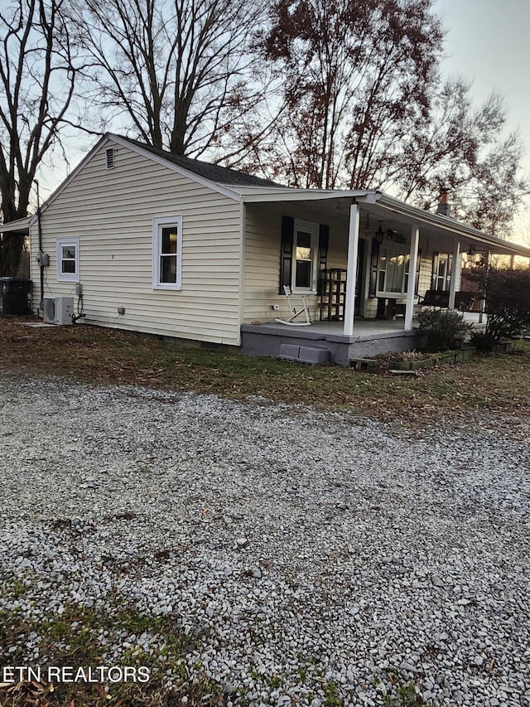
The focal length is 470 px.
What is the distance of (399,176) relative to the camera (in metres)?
19.7

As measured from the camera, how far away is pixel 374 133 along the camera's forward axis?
1920cm

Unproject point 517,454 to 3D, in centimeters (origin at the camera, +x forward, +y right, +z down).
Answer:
(390, 211, 84)

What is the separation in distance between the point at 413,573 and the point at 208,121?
20.6 metres

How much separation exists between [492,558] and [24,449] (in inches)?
127

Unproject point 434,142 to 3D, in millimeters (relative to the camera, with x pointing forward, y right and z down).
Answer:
(19594, 7082, -8796)

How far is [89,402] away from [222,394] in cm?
149

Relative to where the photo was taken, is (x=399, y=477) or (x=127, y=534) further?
(x=399, y=477)

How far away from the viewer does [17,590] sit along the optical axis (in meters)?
1.96

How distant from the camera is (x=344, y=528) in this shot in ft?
8.48

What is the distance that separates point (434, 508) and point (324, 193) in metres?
5.16

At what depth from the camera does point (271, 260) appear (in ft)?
28.7

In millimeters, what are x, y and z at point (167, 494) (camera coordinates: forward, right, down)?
(2896, -601, 870)

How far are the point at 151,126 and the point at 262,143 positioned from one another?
4623mm

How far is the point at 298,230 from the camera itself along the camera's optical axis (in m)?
9.22

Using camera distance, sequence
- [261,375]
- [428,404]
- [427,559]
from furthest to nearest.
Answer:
[261,375] > [428,404] > [427,559]

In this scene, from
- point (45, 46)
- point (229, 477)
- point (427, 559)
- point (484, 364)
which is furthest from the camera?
point (45, 46)

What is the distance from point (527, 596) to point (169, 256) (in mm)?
8521

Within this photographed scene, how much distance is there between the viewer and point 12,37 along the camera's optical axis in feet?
56.5

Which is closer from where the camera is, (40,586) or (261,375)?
(40,586)

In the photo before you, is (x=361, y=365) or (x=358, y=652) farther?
(x=361, y=365)

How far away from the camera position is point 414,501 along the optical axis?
2953 millimetres

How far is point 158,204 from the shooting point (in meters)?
9.40
